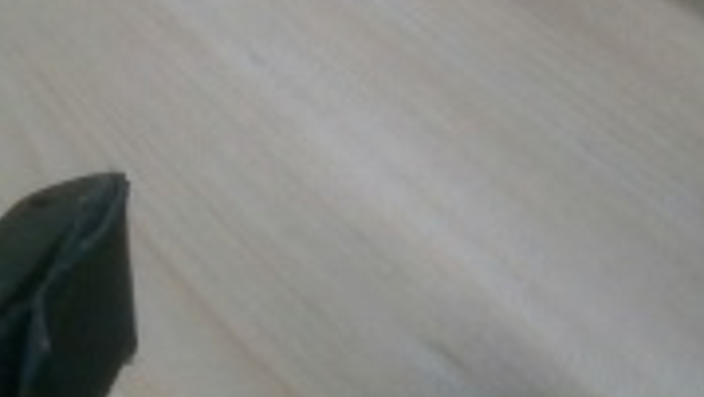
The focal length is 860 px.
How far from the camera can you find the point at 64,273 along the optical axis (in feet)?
0.254

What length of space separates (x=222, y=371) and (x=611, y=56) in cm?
9.5

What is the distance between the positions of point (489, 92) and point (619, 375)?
0.058m

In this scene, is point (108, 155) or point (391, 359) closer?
point (391, 359)

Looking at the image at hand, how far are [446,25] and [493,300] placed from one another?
0.059 m

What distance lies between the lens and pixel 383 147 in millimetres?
162

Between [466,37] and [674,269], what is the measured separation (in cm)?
6.0

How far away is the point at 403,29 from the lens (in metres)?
0.173

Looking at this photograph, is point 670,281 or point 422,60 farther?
point 422,60

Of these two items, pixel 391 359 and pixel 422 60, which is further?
pixel 422 60

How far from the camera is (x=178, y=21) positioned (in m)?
0.179

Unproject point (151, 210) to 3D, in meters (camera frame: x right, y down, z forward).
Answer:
(-0.037, 0.002, 0.160)

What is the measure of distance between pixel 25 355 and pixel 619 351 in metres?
0.102

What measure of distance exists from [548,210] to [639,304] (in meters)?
0.022

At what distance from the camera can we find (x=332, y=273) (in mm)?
152

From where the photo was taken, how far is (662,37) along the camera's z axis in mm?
167

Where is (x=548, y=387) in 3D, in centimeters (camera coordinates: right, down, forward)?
(3.2, 3.1, 14.1)

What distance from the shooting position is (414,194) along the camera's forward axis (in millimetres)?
157

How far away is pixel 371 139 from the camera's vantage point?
163 mm

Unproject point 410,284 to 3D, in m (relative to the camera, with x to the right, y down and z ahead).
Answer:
(0.010, 0.015, 0.150)

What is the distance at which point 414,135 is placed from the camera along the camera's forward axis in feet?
0.533
